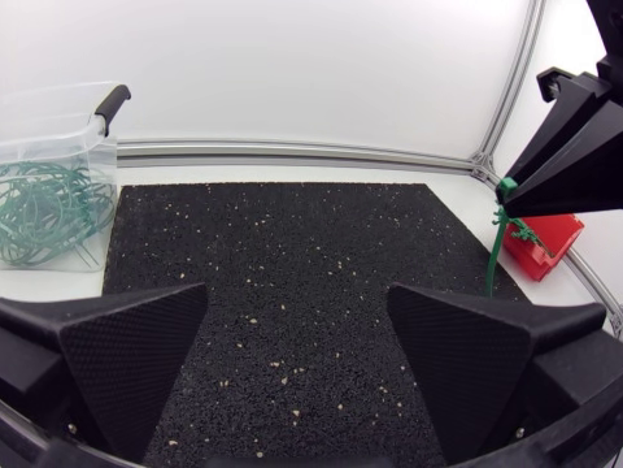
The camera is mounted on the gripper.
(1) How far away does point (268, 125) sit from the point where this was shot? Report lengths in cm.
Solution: 54.2
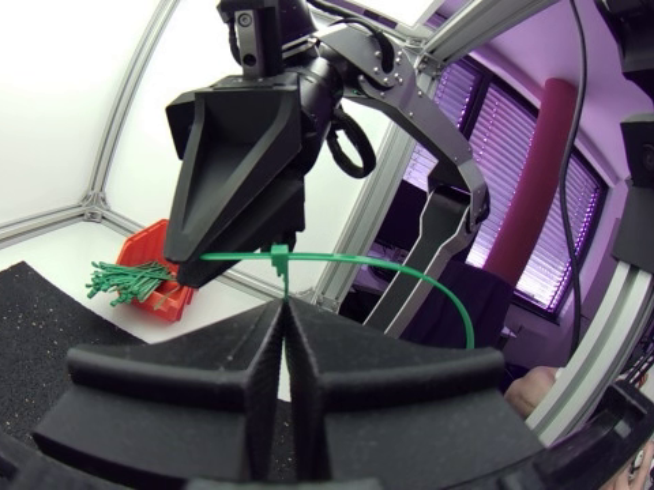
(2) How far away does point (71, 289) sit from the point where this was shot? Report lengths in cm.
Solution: 42.4
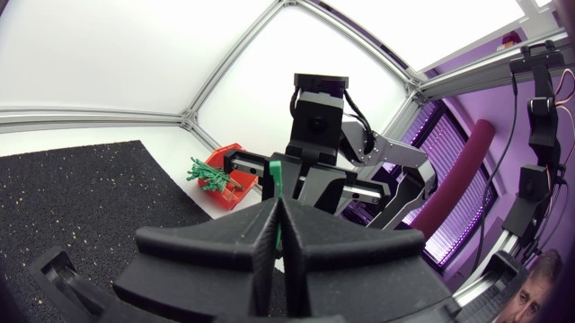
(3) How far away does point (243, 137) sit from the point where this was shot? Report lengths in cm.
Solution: 84.4
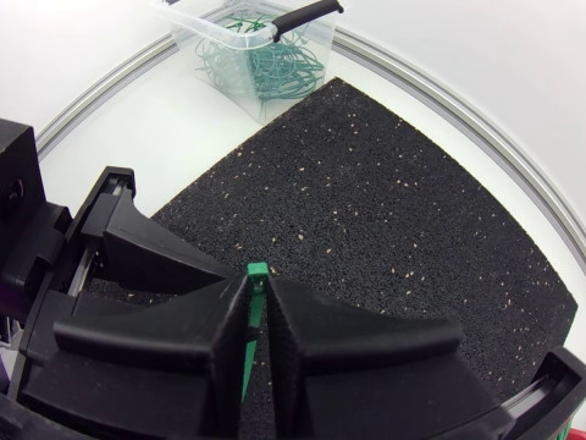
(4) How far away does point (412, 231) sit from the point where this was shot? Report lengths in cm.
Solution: 32.2
